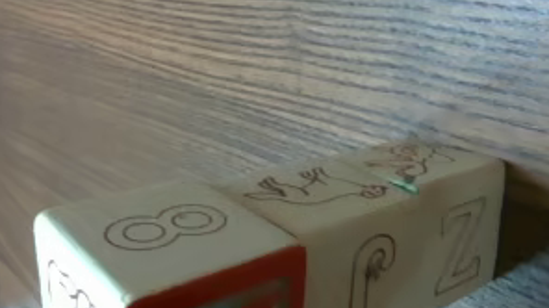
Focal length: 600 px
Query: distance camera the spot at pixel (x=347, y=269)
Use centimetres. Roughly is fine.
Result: 10
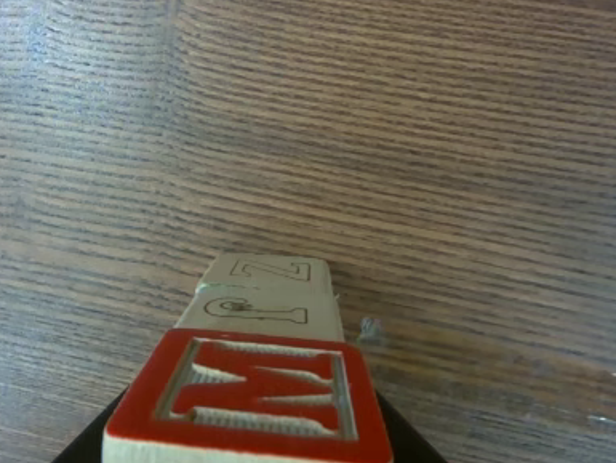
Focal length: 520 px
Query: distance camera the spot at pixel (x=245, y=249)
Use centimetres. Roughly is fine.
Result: 15
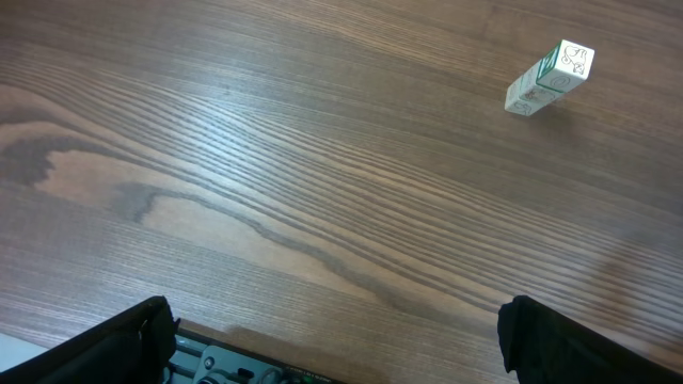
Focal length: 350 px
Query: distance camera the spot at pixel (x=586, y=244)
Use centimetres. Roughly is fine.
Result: 37
